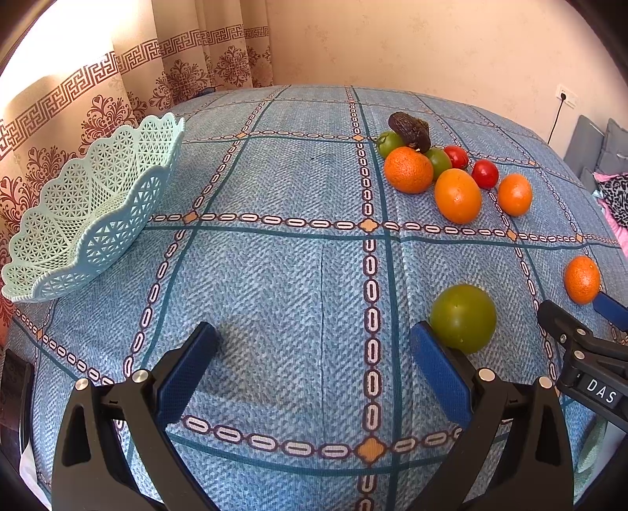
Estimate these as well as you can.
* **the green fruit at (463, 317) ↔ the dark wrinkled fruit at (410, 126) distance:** 0.15m.
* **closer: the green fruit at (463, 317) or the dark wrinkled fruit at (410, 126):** The green fruit.
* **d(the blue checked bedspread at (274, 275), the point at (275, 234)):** 0.03m.
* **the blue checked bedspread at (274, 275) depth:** 0.13m.
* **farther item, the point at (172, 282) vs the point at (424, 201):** The point at (424, 201).
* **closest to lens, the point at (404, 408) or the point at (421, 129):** The point at (404, 408).
